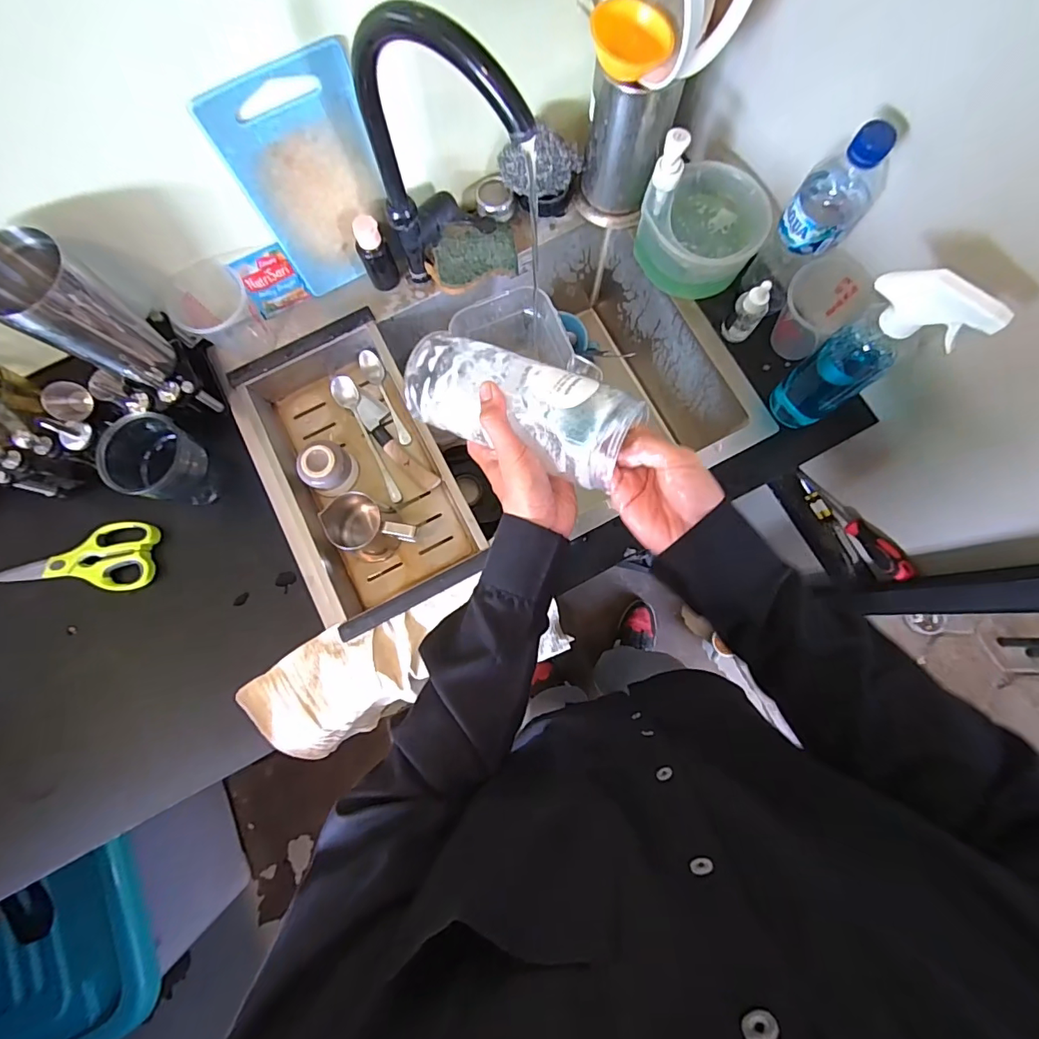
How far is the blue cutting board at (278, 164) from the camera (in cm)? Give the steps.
Endpoints: (263, 65), (362, 274)
True size ≈ 25.6 cm
Size in pixels = √((362 - 263)² + (274 - 65)²) = 231 px
Focal length ≈ 490 px
Distance = focal length · true size / size in pixels = 490 · 25.6 / 231 = 54.3 cm
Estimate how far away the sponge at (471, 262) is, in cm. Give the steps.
Endpoints: (425, 265), (517, 265)
True size ≈ 12.0 cm
Size in pixels = 517 - 425 = 92 px
Distance = focal length · true size / size in pixels = 490 · 12.0 / 92 = 63.9 cm
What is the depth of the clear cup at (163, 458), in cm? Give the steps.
Endpoints: (94, 458), (210, 459)
True size ≈ 13.1 cm
Size in pixels = √((210 - 94)² + (459 - 458)²) = 116 px
Distance = focal length · true size / size in pixels = 490 · 13.1 / 116 = 55.3 cm
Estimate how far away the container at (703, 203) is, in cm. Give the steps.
Endpoints: (742, 169), (659, 290)
True size ≈ 17.1 cm
Size in pixels = √((742 - 659)² + (290 - 169)²) = 147 px
Distance = focal length · true size / size in pixels = 490 · 17.1 / 147 = 57.0 cm
